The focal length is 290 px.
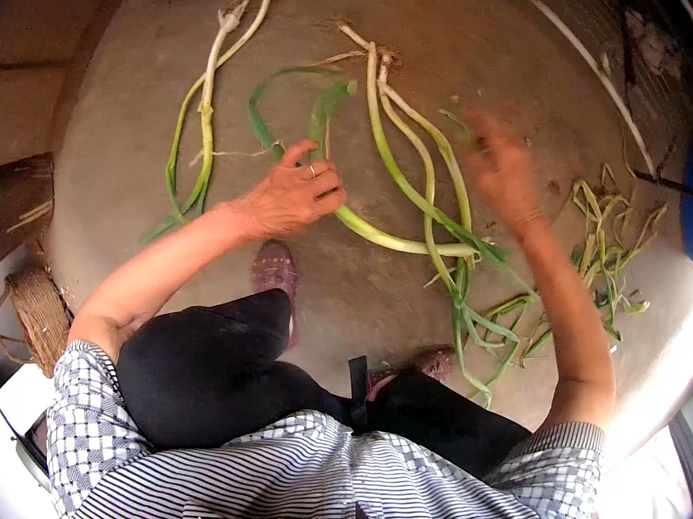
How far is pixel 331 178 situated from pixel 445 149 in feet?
0.652

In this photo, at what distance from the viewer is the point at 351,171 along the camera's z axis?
44.3 centimetres

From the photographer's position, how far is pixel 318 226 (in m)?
0.502

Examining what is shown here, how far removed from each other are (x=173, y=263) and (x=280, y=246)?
239 millimetres

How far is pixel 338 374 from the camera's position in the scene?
56.9 centimetres

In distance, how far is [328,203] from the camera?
0.311m

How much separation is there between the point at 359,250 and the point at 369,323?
140mm

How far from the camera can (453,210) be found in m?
0.425

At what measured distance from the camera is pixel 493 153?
24.2cm

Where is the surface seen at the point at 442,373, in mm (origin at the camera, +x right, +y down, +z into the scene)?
(194, 230, 519)

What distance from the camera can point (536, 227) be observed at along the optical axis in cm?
23.3

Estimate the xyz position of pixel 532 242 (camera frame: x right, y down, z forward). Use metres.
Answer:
(0.183, -0.017, 0.235)

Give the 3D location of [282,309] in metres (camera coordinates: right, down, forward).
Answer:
(-0.092, 0.072, 0.398)

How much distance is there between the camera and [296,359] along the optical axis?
0.574m

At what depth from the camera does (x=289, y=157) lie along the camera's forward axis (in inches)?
11.29
